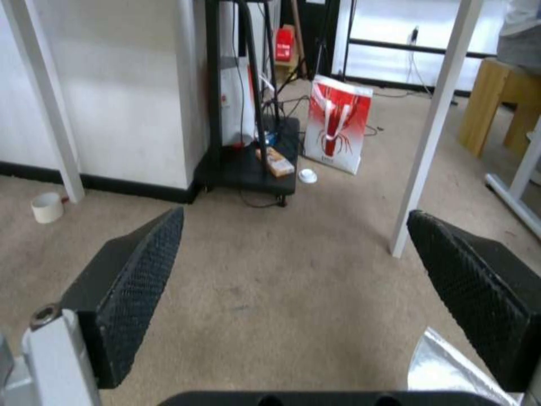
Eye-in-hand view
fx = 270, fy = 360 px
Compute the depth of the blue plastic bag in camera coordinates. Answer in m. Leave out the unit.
not in frame
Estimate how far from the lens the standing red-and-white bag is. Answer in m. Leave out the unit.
1.3
